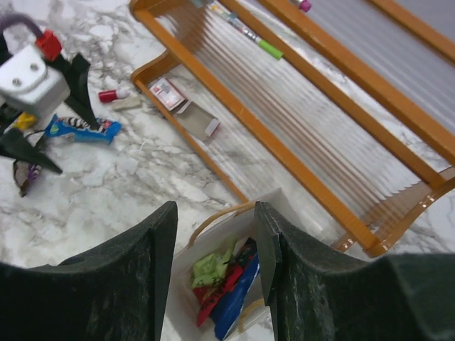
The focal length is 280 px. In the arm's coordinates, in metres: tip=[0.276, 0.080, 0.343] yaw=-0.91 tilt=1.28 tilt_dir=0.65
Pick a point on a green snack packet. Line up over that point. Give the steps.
Green snack packet: pixel (209, 269)
Going straight down, the gripper lands at: (214, 258)
Error right in the image ≈ -0.007 m
Error up in the image ≈ -0.015 m
Image right, in the arm's axes = (cos(yaw), sin(yaw)) = (cos(-0.91), sin(-0.91)) = (0.614, -0.790)
Image up, in the arm's axes = (-sin(yaw), cos(yaw)) = (0.790, 0.614)
Move = error right × image right + error up × image up = -0.007 × (0.614, -0.790) + (-0.015) × (0.790, 0.614) = (-0.016, -0.004) m
Goal = tip + move = (0.276, 0.080) + (-0.016, -0.004) = (0.260, 0.076) m
Length of the move = √((-0.016)² + (-0.004)²) = 0.016 m
Lined up already (within 0.02 m)? 0.016 < 0.02, so yes
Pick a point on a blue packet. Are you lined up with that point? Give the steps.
Blue packet: pixel (73, 128)
Going straight down, the gripper lands at: (214, 258)
Error right in the image ≈ -0.249 m
Error up in the image ≈ 0.225 m
Image right, in the arm's axes = (cos(yaw), sin(yaw)) = (cos(-0.91), sin(-0.91)) = (0.614, -0.790)
Image up, in the arm's axes = (-sin(yaw), cos(yaw)) = (0.790, 0.614)
Move = error right × image right + error up × image up = -0.249 × (0.614, -0.790) + 0.225 × (0.790, 0.614) = (0.025, 0.335) m
Goal = tip + move = (0.276, 0.080) + (0.025, 0.335) = (0.301, 0.415) m
Length of the move = √(0.025² + 0.335²) = 0.336 m
Lined up (within 0.02 m)? 0.336 ≥ 0.02, so no
